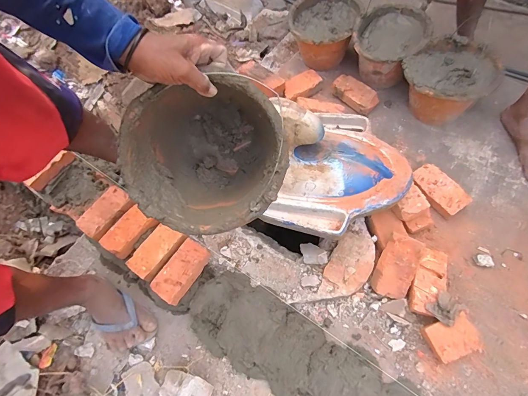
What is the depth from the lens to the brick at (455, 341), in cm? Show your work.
Opposite edges: (430, 347), (476, 328)
Actual size across the view ≈ 11.7 cm
Size in the image = √((476 − 430)² + (347 − 328)²) = 50 px
Focal length ≈ 310 px
Depth = focal length × actual size ÷ size in the image = 310 × 11.7 ÷ 50 = 72.5 cm
